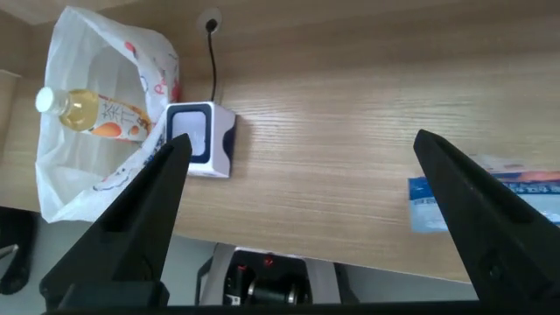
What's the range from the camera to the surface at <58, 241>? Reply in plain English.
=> 156.4 centimetres.
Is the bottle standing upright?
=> No, it's lying down.
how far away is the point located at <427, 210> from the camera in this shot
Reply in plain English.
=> About 22.5 centimetres.
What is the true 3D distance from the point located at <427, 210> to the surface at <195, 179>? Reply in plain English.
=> Roughly 37.7 centimetres in a straight line.
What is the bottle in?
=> The bottle is in a white plastic bag.
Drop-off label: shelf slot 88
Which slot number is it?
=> It is shelf slot 88.
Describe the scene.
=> A wooden table is seen from above between two black gripper fingers. On the left, an open white plastic bag holds a bottle with a white cap, next to a small white boxy device with a dark square face and a cable. On the right, blue-and-white and reddish items are partly hidden by a finger.
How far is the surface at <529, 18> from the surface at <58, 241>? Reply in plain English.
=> It comes to 206.9 centimetres.
